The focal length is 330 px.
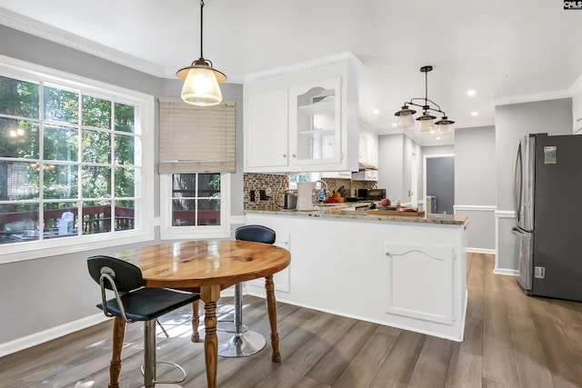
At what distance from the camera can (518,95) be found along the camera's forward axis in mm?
4301

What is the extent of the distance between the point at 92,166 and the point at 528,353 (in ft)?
12.6

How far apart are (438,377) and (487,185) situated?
5022mm

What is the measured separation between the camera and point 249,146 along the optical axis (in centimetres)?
360

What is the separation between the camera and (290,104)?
3330 millimetres

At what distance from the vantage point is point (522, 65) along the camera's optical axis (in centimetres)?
326

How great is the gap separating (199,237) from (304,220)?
3.92 ft

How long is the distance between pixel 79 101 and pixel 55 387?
2.21 meters

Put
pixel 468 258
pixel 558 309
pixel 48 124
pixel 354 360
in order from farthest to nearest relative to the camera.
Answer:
pixel 468 258
pixel 558 309
pixel 48 124
pixel 354 360

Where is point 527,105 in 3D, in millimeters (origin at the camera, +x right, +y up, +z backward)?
(3170, 1180, -4367)

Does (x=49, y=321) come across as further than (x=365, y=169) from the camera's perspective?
No

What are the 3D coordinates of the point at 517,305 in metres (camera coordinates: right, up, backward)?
(2.33, -1.15, -3.35)

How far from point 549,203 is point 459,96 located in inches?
67.1

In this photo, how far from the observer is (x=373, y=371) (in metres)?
2.11

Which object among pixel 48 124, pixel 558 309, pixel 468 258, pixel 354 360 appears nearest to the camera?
pixel 354 360

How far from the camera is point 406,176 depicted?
7.00 m

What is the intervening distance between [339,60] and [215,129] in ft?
4.84

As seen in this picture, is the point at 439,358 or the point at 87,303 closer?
the point at 439,358

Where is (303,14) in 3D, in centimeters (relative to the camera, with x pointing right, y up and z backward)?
(9, 126, -229)

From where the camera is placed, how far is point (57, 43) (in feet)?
8.64

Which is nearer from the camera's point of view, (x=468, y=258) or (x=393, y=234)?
(x=393, y=234)

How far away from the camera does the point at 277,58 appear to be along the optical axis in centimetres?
311

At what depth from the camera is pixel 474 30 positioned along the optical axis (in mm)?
2506
